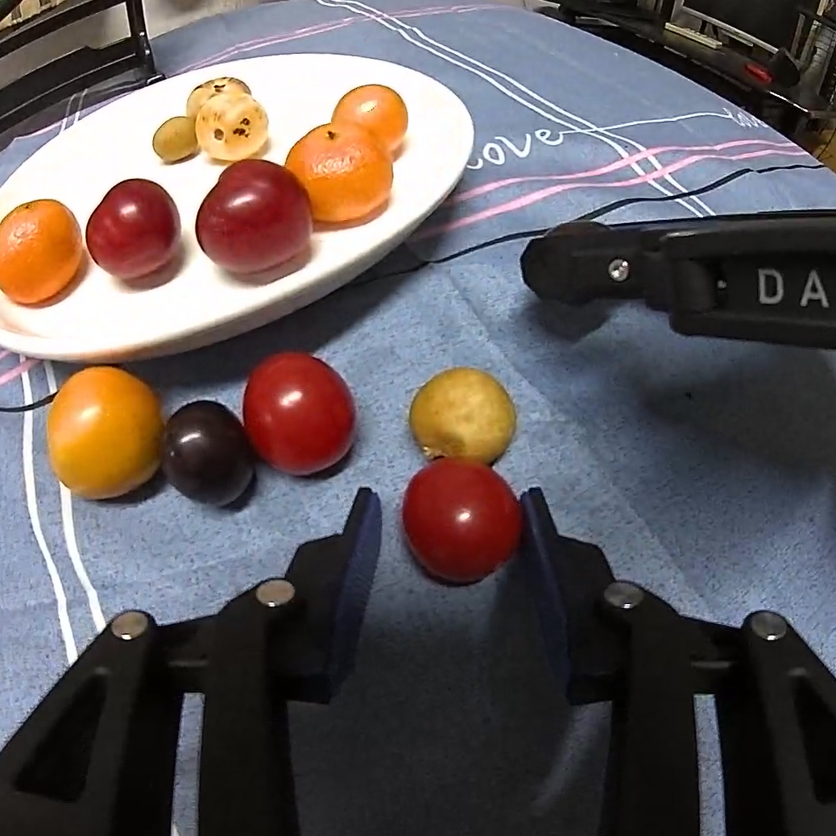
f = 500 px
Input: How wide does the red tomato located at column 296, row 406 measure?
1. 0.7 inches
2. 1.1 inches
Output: 2
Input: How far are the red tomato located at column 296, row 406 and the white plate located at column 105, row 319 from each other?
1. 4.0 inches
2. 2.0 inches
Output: 1
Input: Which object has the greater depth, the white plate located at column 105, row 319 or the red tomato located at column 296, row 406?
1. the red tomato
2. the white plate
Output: 2
